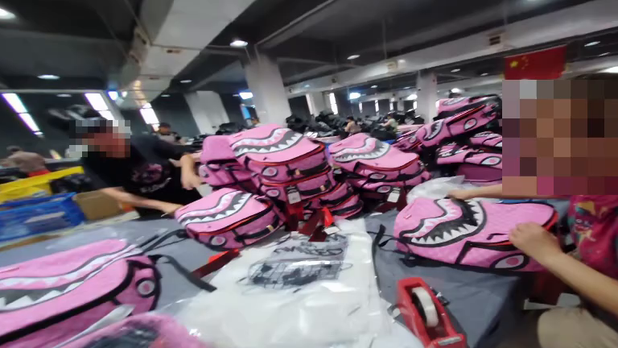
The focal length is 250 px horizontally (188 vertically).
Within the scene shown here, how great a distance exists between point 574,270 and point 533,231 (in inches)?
4.97

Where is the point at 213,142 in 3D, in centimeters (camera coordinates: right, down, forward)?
(-45.7, -20.3, 143.4)

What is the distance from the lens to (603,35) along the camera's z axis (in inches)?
193.38

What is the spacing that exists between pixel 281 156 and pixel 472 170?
1184 mm

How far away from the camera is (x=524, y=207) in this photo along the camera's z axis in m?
0.66

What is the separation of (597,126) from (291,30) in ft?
21.15

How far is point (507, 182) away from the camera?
2.653ft

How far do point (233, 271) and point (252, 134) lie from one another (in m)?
0.82

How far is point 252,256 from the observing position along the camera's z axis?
36.75 inches

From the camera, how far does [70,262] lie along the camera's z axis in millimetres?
980

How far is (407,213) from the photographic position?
82.4cm

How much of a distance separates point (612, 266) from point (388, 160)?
37.39 inches

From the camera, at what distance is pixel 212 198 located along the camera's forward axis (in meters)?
1.35

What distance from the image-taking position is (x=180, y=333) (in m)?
0.53

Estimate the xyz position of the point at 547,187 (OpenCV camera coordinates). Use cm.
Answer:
(73.7, 4.8, 65.1)

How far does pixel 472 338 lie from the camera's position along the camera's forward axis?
405 millimetres

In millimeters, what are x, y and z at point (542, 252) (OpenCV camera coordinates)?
(537, 240, 468)

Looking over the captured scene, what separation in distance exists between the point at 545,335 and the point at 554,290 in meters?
0.15
